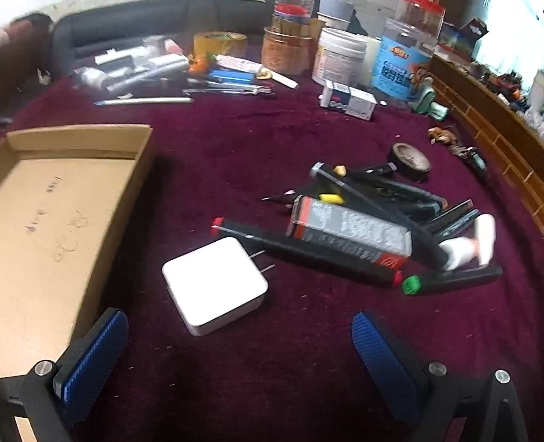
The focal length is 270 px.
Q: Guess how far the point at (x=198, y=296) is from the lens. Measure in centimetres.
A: 13.4 centimetres
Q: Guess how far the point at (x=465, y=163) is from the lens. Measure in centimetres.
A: 35.8 centimetres
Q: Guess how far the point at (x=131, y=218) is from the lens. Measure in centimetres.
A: 18.2 centimetres
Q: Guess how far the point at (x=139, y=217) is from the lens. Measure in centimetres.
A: 18.4 centimetres
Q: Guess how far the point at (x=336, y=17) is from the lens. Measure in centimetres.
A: 42.0 centimetres
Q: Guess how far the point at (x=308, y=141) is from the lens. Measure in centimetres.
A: 28.8 centimetres
